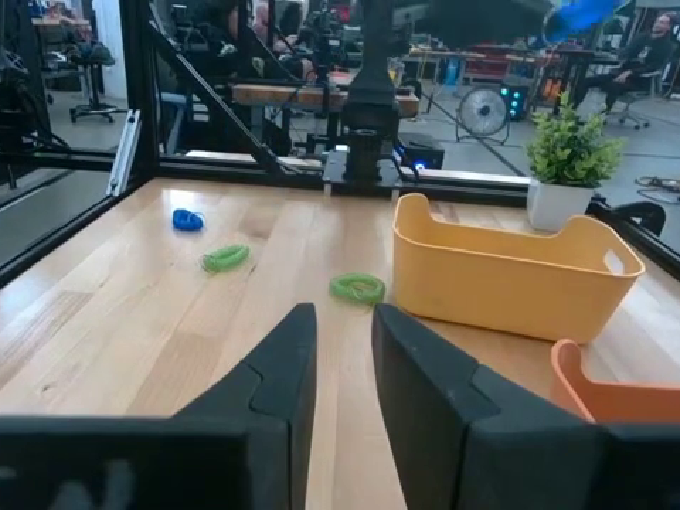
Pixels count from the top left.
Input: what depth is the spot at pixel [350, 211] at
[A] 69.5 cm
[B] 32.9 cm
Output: A
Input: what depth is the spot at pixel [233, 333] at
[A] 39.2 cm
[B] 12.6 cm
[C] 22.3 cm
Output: A
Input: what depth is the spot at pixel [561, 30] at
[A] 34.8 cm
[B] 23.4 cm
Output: A
